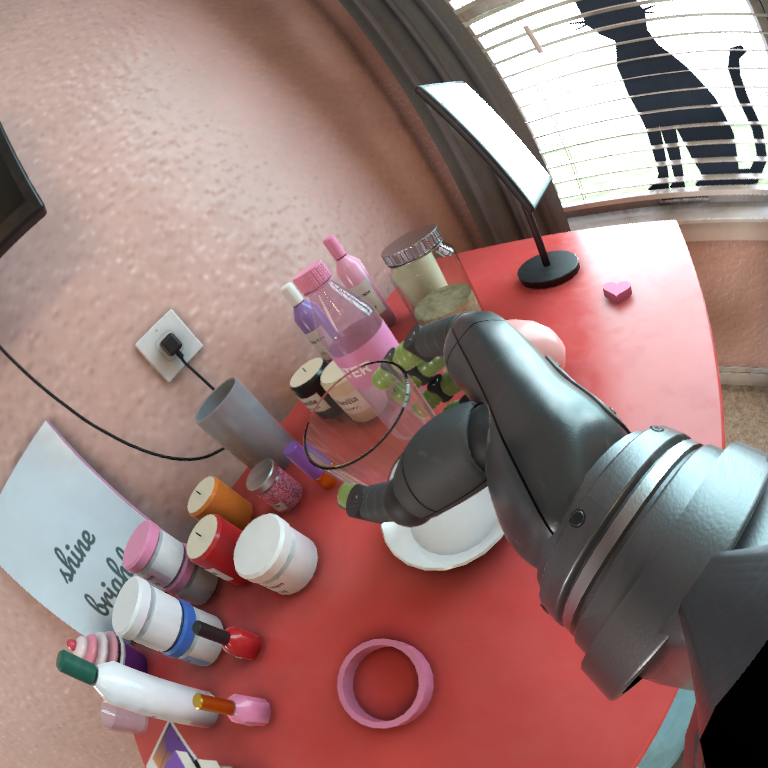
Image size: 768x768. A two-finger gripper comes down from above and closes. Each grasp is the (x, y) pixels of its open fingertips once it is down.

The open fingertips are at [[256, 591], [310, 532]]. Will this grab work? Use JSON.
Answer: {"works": true}

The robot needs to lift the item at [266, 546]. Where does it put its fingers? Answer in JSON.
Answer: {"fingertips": [[258, 595], [299, 520]]}

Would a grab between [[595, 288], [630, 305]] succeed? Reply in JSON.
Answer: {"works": true}

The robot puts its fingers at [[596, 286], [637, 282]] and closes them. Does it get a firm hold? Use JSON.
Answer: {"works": false, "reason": "misses"}

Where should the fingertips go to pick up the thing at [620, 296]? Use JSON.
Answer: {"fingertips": [[596, 295], [639, 290]]}

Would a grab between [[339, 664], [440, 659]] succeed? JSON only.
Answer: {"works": true}

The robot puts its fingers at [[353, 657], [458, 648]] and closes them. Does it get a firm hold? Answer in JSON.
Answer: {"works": false, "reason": "finger_hits_object"}

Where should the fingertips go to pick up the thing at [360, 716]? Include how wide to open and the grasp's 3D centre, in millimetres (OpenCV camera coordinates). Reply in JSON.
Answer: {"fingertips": [[382, 737], [389, 628]], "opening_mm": 90, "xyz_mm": [2, 214, 171]}

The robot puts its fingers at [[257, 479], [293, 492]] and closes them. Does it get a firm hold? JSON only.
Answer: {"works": false, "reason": "blocked"}

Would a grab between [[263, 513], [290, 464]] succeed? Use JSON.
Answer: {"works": true}

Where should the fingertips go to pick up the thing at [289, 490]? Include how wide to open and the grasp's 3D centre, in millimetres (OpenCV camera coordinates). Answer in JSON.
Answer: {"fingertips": [[260, 509], [293, 467]], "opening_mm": 66, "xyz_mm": [-128, 124, 372]}

